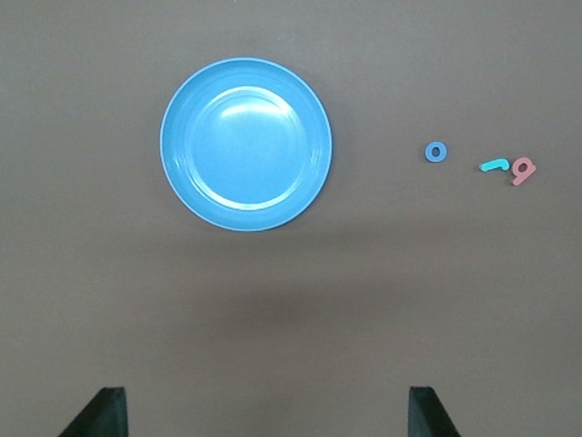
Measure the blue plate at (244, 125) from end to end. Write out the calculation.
Actual size ≈ 19.7 cm
Endpoints: (245, 58), (245, 230)
Size in the image = 230 - 58 = 172 px
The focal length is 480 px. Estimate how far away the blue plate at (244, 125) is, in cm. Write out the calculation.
Distance from the camera = focal length × actual size / size in the image = 480 × 19.7 / 172 = 55.0 cm
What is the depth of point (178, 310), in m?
0.61
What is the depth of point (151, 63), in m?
0.55
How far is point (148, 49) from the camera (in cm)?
55.1
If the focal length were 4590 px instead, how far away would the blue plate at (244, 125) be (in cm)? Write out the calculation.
Distance from the camera = focal length × actual size / size in the image = 4590 × 19.7 / 172 = 525.7 cm
